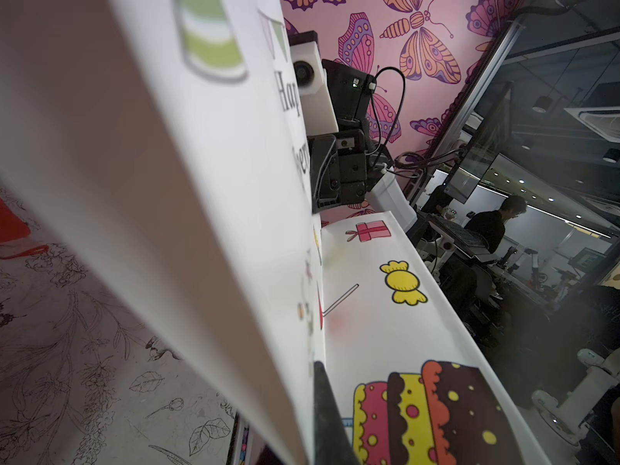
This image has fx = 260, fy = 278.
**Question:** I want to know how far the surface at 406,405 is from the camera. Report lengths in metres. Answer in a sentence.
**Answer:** The surface at 406,405 appears at a camera distance of 0.104 m.

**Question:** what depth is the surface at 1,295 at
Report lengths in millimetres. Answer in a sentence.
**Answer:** The surface at 1,295 has a depth from the camera of 424 mm.

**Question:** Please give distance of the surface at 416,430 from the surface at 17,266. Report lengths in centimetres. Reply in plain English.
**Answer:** Straight-line distance, the surface at 416,430 to the surface at 17,266: 69.0 cm.

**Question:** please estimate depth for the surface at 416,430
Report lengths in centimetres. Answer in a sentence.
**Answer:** The range from the camera to the surface at 416,430 is 9.6 cm.

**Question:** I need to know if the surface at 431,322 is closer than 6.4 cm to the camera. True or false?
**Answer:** False

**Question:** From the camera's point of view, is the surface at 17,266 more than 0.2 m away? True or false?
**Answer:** True

